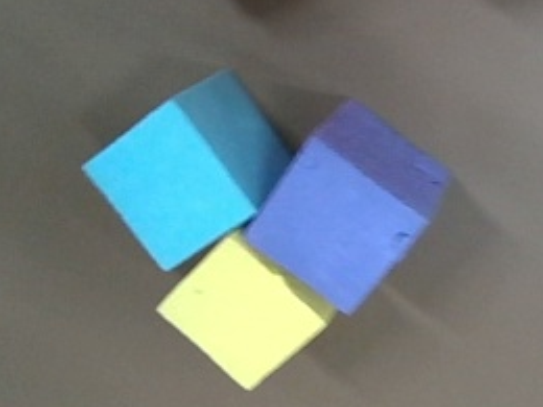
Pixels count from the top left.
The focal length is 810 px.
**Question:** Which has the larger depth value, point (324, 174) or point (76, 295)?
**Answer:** point (76, 295)

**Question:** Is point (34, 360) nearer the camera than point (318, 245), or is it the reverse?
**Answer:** point (318, 245)

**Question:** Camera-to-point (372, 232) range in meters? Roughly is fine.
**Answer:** 0.34 meters

